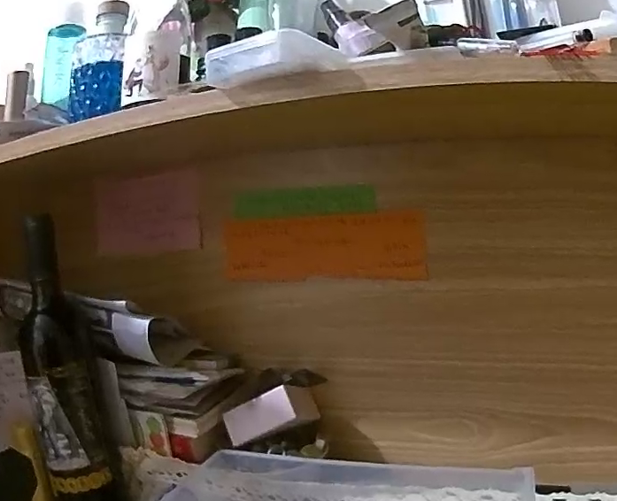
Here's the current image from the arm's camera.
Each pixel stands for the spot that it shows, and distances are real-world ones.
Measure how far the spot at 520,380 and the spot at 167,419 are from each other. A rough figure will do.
Around 13 inches.
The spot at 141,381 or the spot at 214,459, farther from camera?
The spot at 141,381.
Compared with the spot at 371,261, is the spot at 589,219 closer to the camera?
Yes.
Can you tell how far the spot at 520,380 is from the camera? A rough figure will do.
Around 19 inches.
